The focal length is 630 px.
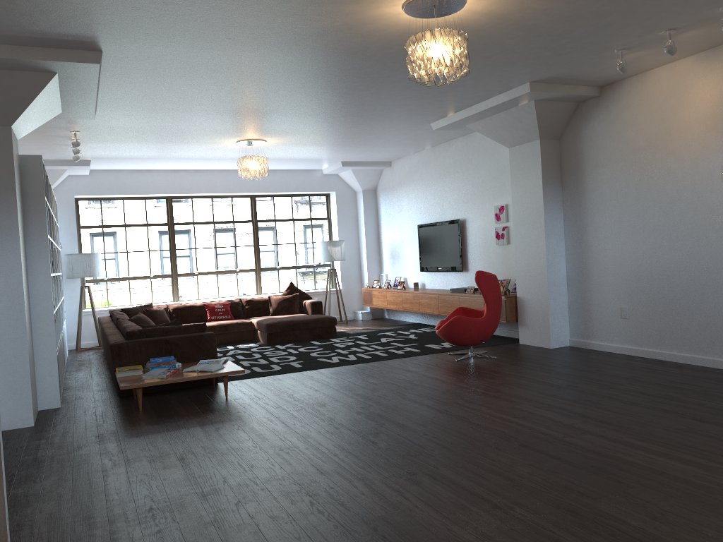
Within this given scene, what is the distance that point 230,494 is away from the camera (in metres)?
3.48

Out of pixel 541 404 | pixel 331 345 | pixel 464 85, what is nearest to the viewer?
pixel 541 404

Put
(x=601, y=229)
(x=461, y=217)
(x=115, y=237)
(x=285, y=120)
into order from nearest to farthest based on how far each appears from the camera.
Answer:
1. (x=601, y=229)
2. (x=285, y=120)
3. (x=461, y=217)
4. (x=115, y=237)

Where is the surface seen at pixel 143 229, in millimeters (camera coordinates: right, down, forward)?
(-3907, -741, 11231)

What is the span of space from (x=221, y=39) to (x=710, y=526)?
14.4 feet

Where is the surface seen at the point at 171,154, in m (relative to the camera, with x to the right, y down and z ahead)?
(-2.92, -1.78, 9.60)

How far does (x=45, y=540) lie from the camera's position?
3.02 meters

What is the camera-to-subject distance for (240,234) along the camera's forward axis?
1195 centimetres

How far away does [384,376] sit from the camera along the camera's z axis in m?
6.54

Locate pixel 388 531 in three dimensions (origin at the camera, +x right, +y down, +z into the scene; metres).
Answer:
(0.13, 1.21, 2.90)

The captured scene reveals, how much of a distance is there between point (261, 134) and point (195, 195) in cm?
357

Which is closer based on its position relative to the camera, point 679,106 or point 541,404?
point 541,404

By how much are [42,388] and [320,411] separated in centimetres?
276

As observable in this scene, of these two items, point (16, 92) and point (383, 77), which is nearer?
point (16, 92)

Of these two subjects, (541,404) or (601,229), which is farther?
(601,229)

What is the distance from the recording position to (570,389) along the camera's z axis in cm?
545

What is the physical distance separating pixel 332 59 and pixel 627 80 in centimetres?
334

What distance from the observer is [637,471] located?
3457mm

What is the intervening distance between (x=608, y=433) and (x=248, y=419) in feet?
8.97

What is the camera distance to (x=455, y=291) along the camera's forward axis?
9.55m

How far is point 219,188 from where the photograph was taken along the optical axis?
37.6ft

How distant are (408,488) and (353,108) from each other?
4.97 meters

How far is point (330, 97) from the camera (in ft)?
22.1
